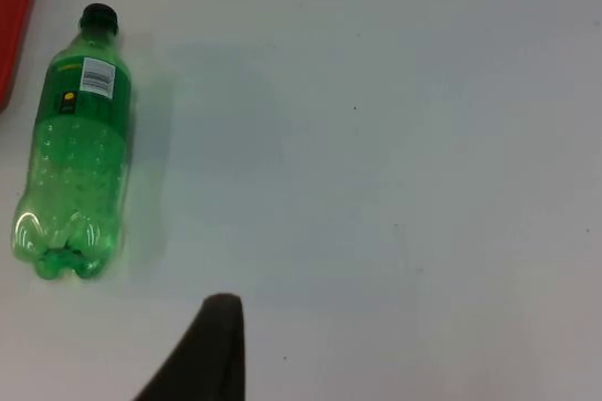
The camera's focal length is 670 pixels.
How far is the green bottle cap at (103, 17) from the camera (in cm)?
51.7
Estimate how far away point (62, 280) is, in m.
0.444
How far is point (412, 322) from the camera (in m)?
0.416
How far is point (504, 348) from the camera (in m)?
0.403
